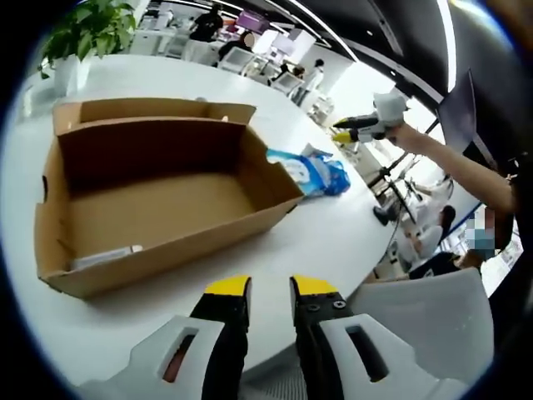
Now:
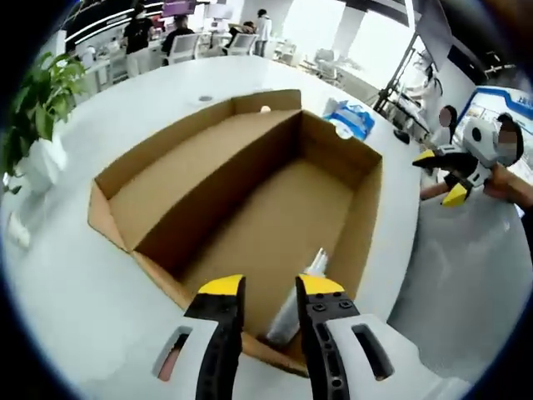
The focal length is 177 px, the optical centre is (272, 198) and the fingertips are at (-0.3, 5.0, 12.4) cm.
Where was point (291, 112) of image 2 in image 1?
[236, 122]
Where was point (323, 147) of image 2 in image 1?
[250, 166]
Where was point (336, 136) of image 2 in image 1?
[264, 158]
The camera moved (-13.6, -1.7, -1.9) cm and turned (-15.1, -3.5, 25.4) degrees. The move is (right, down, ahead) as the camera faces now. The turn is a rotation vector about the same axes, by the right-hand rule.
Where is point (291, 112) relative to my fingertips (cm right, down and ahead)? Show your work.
Same point in image 1: (236, 122)
Lens distortion: too large to triangulate
Depth ≈ 24.9 cm
Right of the camera ≈ 2.8 cm
Down from the camera ≈ -13.4 cm
Offset = (right, down, depth) - fingertips = (2.8, -13.4, 24.9) - (-0.3, 5.0, 12.4) = (3.1, -18.4, 12.5) cm
Between the fingers? no
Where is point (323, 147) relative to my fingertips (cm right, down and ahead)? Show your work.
Same point in image 1: (250, 166)
Lens distortion: small
Corrected for the turn = (250, 166) rotated by (15.1, 3.5, -25.4) degrees = (236, 128)
Shift in x = 236 - 323 = -87 px
Pixels from centre = 236 - 272 = -36 px
Depth = (focal length * move right - pixels from centre * move ahead) / shift = (177 * (-13.6) - (-36) * (-1.9)) / (-87) = (-2407.2 - 68.4) / (-87) = -2475.6 / (-87) = 28.5 cm
Right of the camera ≈ 8.7 cm
Down from the camera ≈ -8.9 cm
Offset = (right, down, depth) - fingertips = (8.7, -8.9, 28.5) - (-0.3, 5.0, 12.4) = (9.0, -13.9, 16.1) cm
Between the fingers? no
